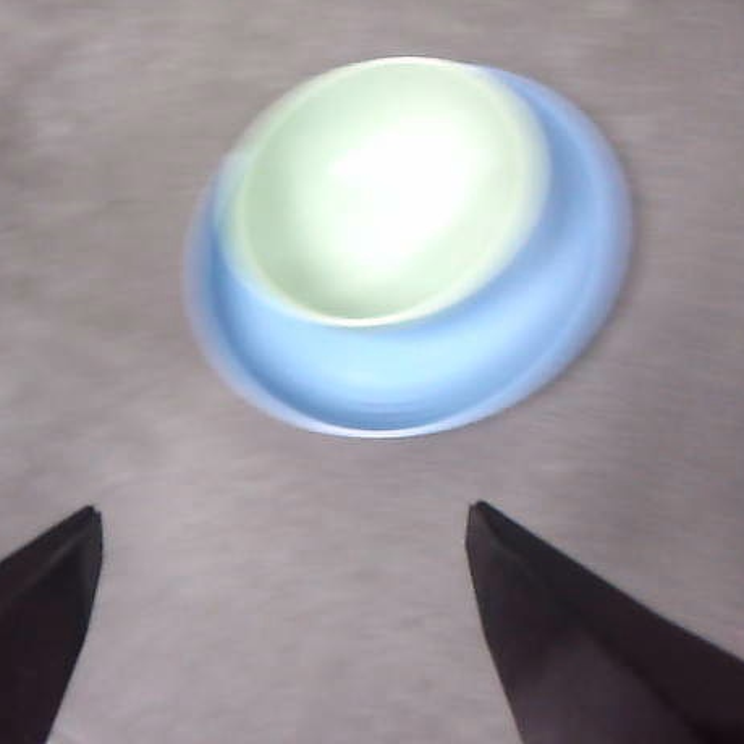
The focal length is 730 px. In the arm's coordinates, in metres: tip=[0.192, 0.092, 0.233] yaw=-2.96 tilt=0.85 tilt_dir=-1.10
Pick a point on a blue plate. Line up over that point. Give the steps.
Blue plate: pixel (443, 371)
Where the gripper would land: (437, 626)
Error right in the picture ≈ 0.013 m
Error up in the picture ≈ 0.111 m
Picture right, in the arm's axes = (cos(yaw), sin(yaw)) = (cos(-2.96), sin(-2.96)) = (-0.984, -0.181)
Picture up, in the arm's axes = (-sin(yaw), cos(yaw)) = (0.181, -0.984)
Move = error right × picture right + error up × picture up = 0.013 × (-0.984, -0.181) + 0.111 × (0.181, -0.984) = (0.007, -0.112) m
New position = tip + move = (0.192, 0.092) + (0.007, -0.112) = (0.199, -0.020) m
Length of the move = √(0.007² + (-0.112)²) = 0.112 m
Lined up to begin with (within 0.02 m)? 0.112 ≥ 0.02, so no
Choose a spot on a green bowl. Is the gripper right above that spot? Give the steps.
Green bowl: pixel (393, 178)
Where the gripper would land: (437, 626)
Error right in the picture ≈ -0.003 m
Error up in the picture ≈ 0.222 m
Picture right, in the arm's axes = (cos(yaw), sin(yaw)) = (cos(-2.96), sin(-2.96)) = (-0.984, -0.181)
Picture up, in the arm's axes = (-sin(yaw), cos(yaw)) = (0.181, -0.984)
Move = error right × picture right + error up × picture up = -0.003 × (-0.984, -0.181) + 0.222 × (0.181, -0.984) = (0.043, -0.218) m
New position = tip + move = (0.192, 0.092) + (0.043, -0.218) = (0.235, -0.126) m
Length of the move = √(0.043² + (-0.218)²) = 0.222 m
Lined up (within 0.02 m)? 0.222 ≥ 0.02, so no
